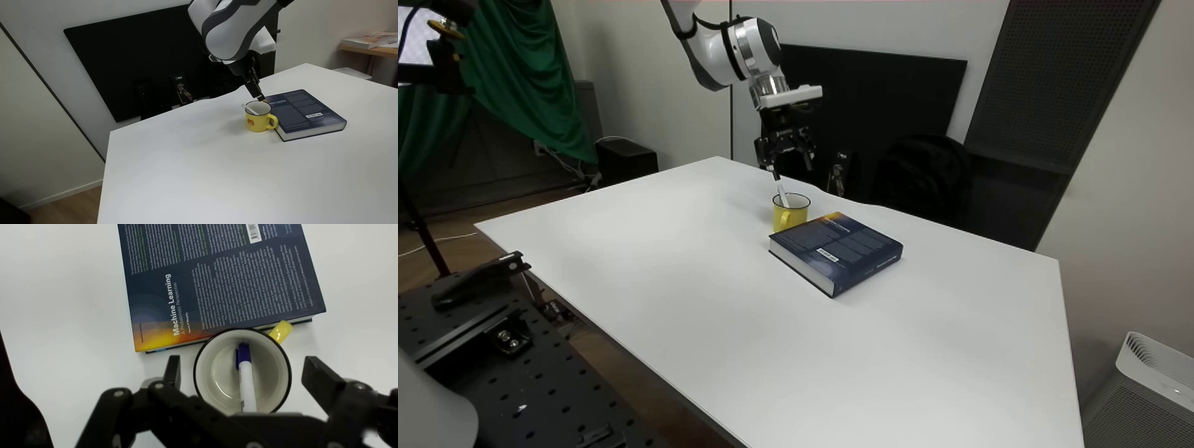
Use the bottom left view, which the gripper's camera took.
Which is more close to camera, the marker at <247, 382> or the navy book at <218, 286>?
The marker

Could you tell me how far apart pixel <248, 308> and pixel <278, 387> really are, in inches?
3.9 in

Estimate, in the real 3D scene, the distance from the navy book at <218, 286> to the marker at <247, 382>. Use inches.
4.9 in

